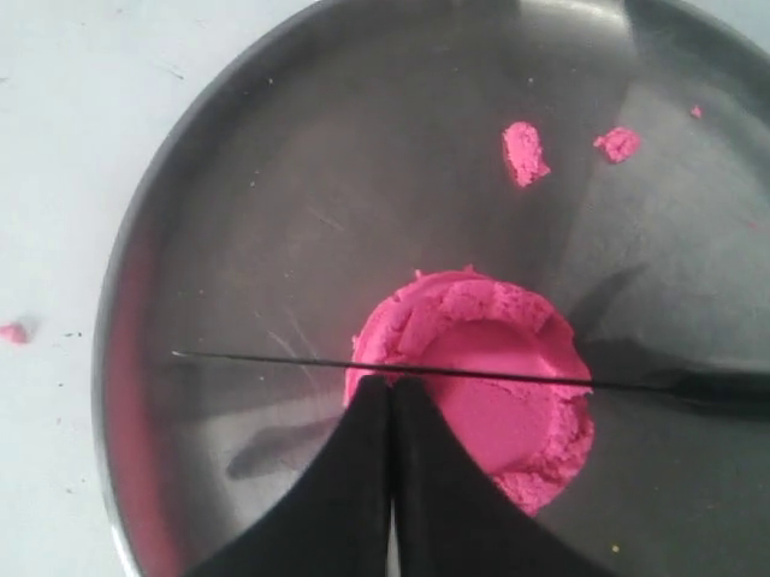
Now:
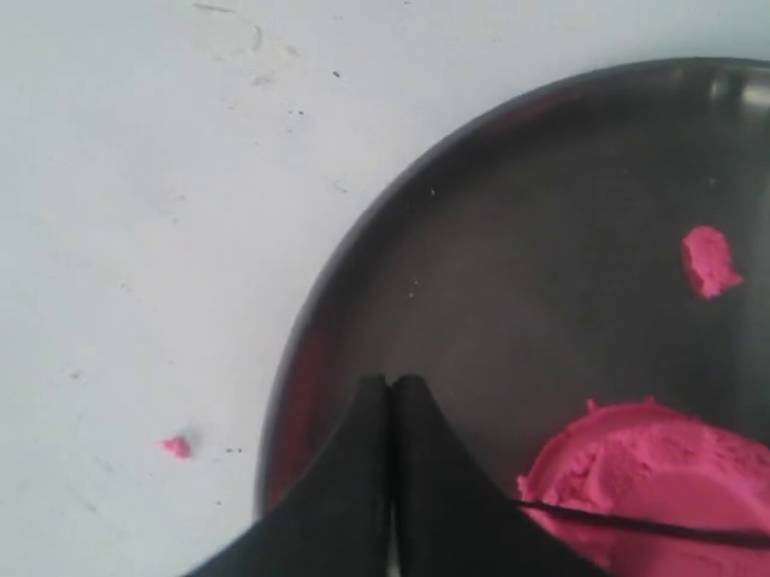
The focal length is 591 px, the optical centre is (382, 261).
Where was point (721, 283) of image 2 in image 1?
[532, 173]
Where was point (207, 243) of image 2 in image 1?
[38, 131]
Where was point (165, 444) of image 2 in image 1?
[2, 331]
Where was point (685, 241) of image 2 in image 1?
[503, 134]
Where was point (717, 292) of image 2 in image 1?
[528, 181]
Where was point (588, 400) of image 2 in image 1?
[416, 271]
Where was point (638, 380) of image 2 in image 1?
[457, 257]
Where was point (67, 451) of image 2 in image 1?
out of view
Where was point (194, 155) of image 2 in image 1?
[21, 38]
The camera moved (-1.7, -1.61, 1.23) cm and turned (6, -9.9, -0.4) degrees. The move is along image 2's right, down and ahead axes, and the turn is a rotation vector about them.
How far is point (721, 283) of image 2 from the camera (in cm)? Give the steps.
Match in image 1: (532, 173)
Lens distortion: small
Without the rotation = (532, 173) rotated by (-6, 9.9, 0.4) degrees = (645, 234)
Parallax in x = 645 - 721 = -76 px
Pixels from centre = 645 - 382 = 263 px
Depth = (focal length · move right - pixels from centre · move ahead) / parallax = (591 · (-1.7) - 263 · 1.23) / (-76) = (-1004.7 - 323.49) / (-76) = -1328.19 / (-76) = 17.5 cm
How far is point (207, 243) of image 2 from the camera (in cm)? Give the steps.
Match in image 1: (38, 131)
Lens distortion: small
Without the rotation = (38, 131) rotated by (-6, 9.9, 0.4) degrees = (168, 200)
Parallax in y = 200 - 243 = -43 px
Pixels from centre = 200 - 261 = -61 px
Depth = (focal length · move down - pixels from centre · move ahead) / parallax = (591 · (-1.61) - (-61) · 1.23) / (-43) = (-951.51 - (-75.03)) / (-43) = -876.48 / (-43) = 20.4 cm
